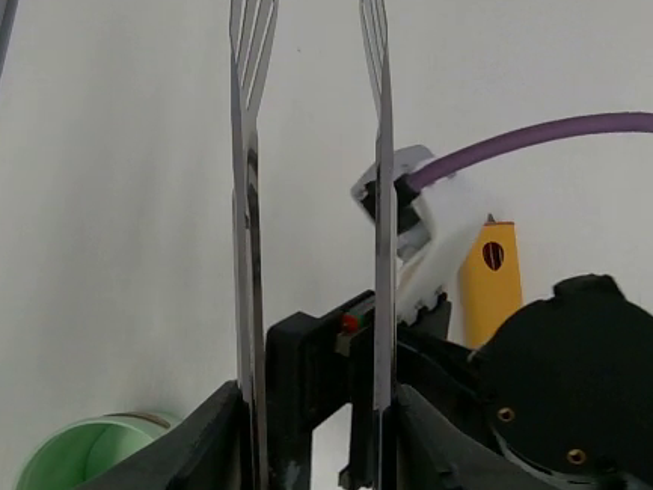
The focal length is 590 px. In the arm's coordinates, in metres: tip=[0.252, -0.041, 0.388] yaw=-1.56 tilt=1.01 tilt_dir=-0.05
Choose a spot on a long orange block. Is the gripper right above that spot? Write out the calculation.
Long orange block: pixel (490, 273)
Going straight down, the gripper lands at: (279, 401)
Error right in the picture ~ 0.186 m
Error up in the picture ~ 0.117 m
Picture right, in the arm's axes = (cos(yaw), sin(yaw)) = (cos(-1.56), sin(-1.56)) = (0.011, -1.000)
Picture up, in the arm's axes = (-sin(yaw), cos(yaw)) = (1.000, 0.011)
Move = error right * picture right + error up * picture up = 0.186 * (0.011, -1.000) + 0.117 * (1.000, 0.011) = (0.119, -0.185) m
New position = tip + move = (0.252, -0.041) + (0.119, -0.185) = (0.371, -0.226) m
Distance to move = sqrt(0.119**2 + (-0.185)**2) = 0.220 m
Lined up (within 0.02 m)? 0.220 >= 0.02, so no
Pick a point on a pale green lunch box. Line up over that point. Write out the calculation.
Pale green lunch box: pixel (83, 463)
Going straight down, the gripper lands at: (279, 401)
Error right in the picture ~ -0.162 m
Error up in the picture ~ -0.053 m
Picture right, in the arm's axes = (cos(yaw), sin(yaw)) = (cos(-1.56), sin(-1.56)) = (0.011, -1.000)
Picture up, in the arm's axes = (-sin(yaw), cos(yaw)) = (1.000, 0.011)
Move = error right * picture right + error up * picture up = -0.162 * (0.011, -1.000) + (-0.053) * (1.000, 0.011) = (-0.055, 0.161) m
New position = tip + move = (0.252, -0.041) + (-0.055, 0.161) = (0.197, 0.120) m
Distance to move = sqrt((-0.055)**2 + 0.161**2) = 0.170 m
Lined up before the move (within 0.02 m)? 0.170 >= 0.02, so no
